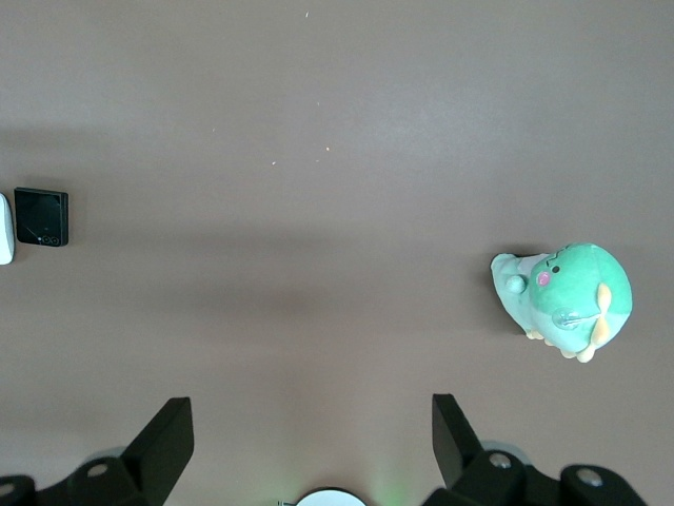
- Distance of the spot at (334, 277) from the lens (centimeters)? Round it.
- 62 centimeters.
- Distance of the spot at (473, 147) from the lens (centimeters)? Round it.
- 57 centimeters.
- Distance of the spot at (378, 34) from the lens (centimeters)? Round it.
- 55 centimeters.
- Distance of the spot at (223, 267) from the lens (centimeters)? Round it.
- 63 centimeters.
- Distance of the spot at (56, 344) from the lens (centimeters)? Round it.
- 67 centimeters.
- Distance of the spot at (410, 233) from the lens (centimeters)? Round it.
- 60 centimeters.
